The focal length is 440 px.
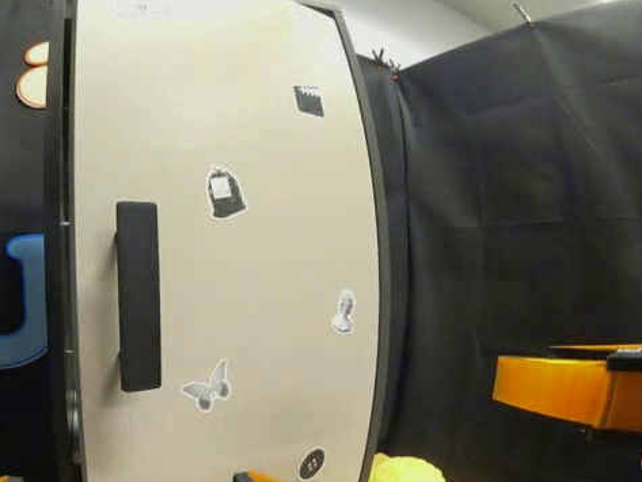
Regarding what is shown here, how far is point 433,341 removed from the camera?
4.002ft

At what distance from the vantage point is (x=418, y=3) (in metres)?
1.685

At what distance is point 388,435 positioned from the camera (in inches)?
48.89

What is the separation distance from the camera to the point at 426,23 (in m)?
1.670

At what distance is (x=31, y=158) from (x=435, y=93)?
1.172 metres

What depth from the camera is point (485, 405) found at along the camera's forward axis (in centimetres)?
110.2

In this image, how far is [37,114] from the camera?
0.760 m

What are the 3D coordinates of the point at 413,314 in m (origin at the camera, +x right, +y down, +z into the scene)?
(0.285, 0.229, 1.262)

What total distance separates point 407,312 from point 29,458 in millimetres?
1084

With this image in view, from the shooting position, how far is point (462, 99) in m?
1.240

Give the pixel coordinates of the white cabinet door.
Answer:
(239, 326)

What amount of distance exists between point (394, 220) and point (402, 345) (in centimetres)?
40.2

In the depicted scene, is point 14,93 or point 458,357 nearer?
point 14,93

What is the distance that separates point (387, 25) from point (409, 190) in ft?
2.504

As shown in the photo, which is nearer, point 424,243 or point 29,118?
point 29,118

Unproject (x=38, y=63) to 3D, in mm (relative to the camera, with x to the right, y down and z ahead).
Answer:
(-594, -499, 777)

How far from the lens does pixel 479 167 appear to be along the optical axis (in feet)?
3.958

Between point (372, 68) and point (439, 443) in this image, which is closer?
point (439, 443)
